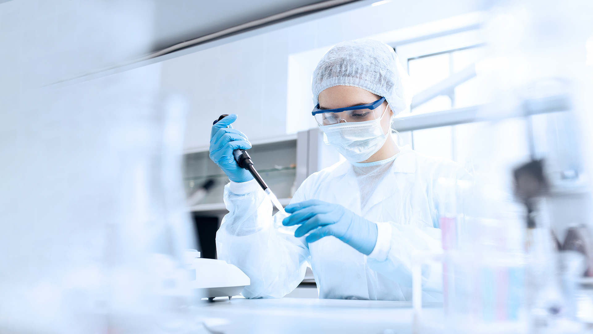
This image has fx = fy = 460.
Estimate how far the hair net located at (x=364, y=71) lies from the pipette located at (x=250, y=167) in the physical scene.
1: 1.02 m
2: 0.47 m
2
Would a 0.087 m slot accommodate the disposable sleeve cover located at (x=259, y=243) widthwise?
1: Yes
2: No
2
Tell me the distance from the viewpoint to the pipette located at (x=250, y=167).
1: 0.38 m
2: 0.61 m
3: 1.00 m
3
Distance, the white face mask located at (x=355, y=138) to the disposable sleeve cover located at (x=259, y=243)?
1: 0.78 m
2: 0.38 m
2
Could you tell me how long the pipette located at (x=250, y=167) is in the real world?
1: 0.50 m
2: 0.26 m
2
